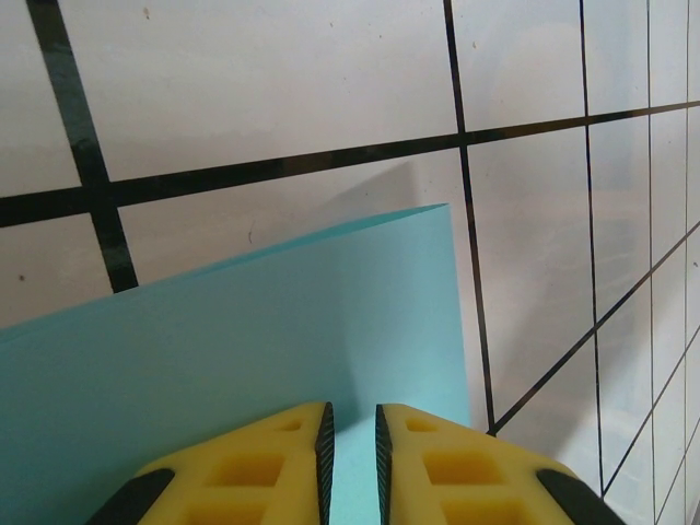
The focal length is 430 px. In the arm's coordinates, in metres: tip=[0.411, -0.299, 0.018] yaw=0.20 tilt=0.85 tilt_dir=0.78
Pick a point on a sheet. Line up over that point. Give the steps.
Sheet: at (275, 329)
Spot straight below the gripper: (342, 417)
Gap right in the picture: about -0.018 m
Gap up in the picture: about 0.023 m
Picture right, in the arm's axes = (cos(yaw), sin(yaw)) = (cos(0.20), sin(0.20)) = (0.980, 0.199)
Picture up, in the arm's axes = (-sin(yaw), cos(yaw)) = (-0.199, 0.980)
Move = gap right * picture right + gap up * picture up = -0.018 * (0.980, 0.199) + 0.023 * (-0.199, 0.980) = (-0.022, 0.019) m
New position = tip + move = (0.411, -0.299) + (-0.022, 0.019) = (0.389, -0.280) m
Distance to move = sqrt((-0.022)^2 + 0.019^2) = 0.029 m
Already lined up (within 0.02 m)? 0.029 >= 0.02, so no
